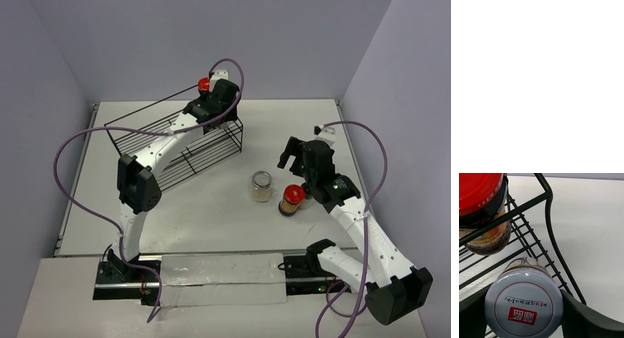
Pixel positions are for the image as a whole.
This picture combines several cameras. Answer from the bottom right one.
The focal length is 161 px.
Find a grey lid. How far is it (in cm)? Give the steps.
Position in the image: (523, 304)
Edge pixels: (495, 334), (551, 277)
Size in the image = √((551 - 495)² + (334 - 277)²) = 80 px
True size ≈ 5.9 cm
Depth = focal length × true size / size in the image = 161 × 5.9 / 80 = 11.9 cm
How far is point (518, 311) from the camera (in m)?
0.11
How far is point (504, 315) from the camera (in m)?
0.12
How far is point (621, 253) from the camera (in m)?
0.38
